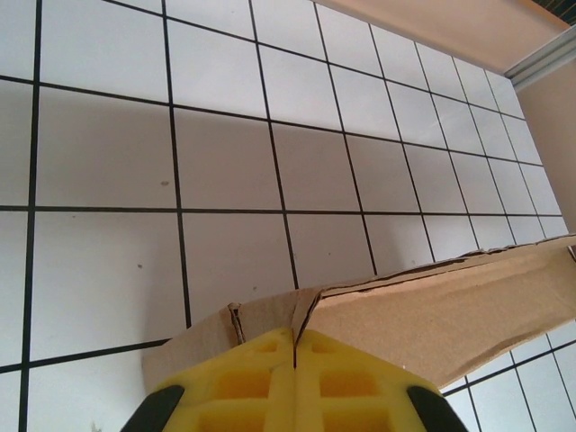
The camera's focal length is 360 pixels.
Question: Please estimate how far the spot at [557, 59] lies from the spot at [96, 292].
Options: 1.26 m | 1.77 m | 0.89 m
Answer: 0.89 m

Question: The spot at [542, 146] — depth?
Options: 0.43 m | 0.73 m | 1.23 m
Answer: 0.73 m

Question: Range to the spot at [457, 221]?
Options: 0.77 m | 0.48 m | 1.25 m
Answer: 0.48 m

Question: What is the depth value of the spot at [474, 349]?
Options: 0.10 m | 0.19 m
Answer: 0.19 m

